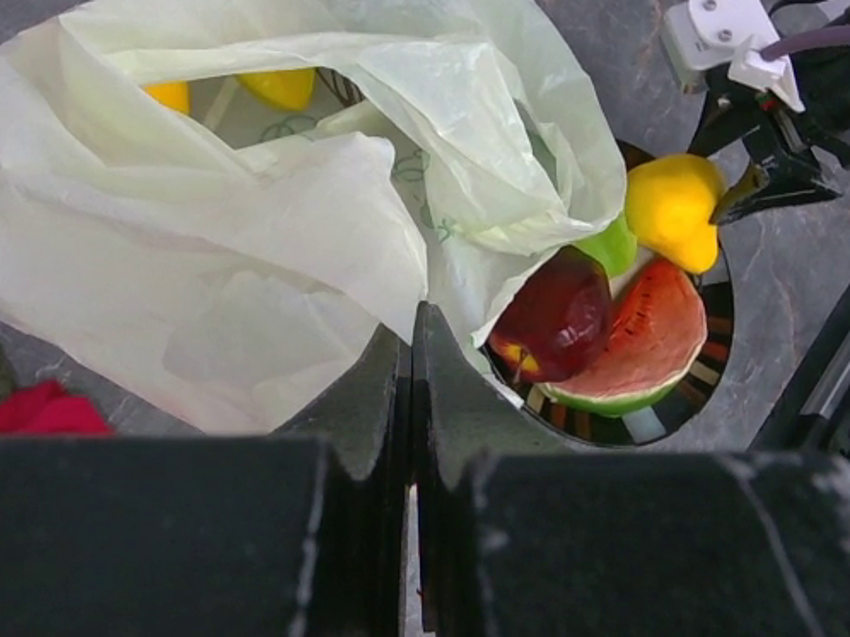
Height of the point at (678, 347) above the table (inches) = 2.1
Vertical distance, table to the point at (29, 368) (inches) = 0.0
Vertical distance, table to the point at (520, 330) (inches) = 2.4
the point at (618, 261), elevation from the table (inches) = 1.9
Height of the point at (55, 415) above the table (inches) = 0.7
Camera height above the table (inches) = 16.5
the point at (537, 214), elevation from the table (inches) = 7.2
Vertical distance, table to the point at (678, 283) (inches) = 1.3
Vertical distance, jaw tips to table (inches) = 10.9
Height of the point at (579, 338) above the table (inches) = 3.0
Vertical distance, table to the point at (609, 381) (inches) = 1.9
